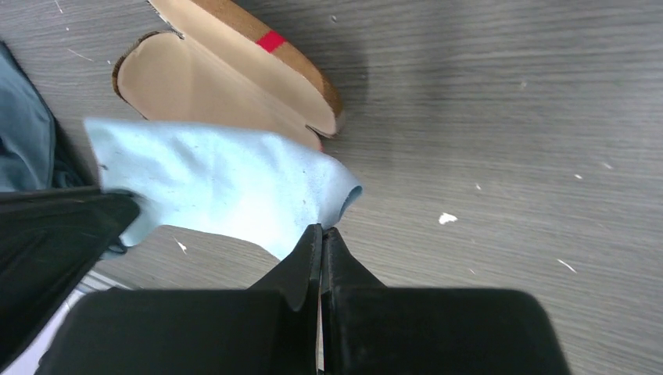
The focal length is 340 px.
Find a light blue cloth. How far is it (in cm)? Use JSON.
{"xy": [228, 181], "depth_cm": 15.8}
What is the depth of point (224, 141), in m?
0.16
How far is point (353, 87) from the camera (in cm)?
19.6
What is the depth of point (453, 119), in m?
0.18
